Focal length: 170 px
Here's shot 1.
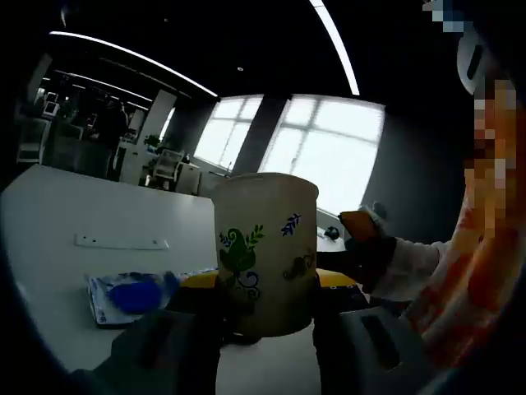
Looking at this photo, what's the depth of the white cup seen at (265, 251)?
0.3 ft
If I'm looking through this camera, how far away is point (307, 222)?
0.3 ft
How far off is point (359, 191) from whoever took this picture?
6.8 ft
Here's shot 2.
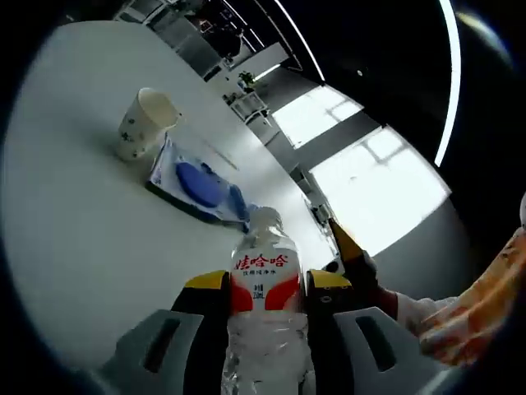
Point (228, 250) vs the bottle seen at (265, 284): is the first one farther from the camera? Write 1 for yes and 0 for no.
1
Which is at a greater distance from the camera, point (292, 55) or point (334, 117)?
point (292, 55)
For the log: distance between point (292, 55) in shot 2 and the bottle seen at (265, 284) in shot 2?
20.0 ft
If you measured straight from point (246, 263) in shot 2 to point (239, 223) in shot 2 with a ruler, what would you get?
0.9 ft
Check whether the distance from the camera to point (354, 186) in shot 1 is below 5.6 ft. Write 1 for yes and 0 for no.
0
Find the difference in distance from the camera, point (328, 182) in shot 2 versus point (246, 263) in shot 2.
8.6 ft
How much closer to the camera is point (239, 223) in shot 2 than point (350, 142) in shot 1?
6.2 ft
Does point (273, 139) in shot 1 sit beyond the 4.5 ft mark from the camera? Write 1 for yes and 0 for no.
1
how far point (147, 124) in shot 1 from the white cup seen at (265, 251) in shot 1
20.0 ft
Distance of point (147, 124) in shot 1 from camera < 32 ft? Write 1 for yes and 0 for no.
1
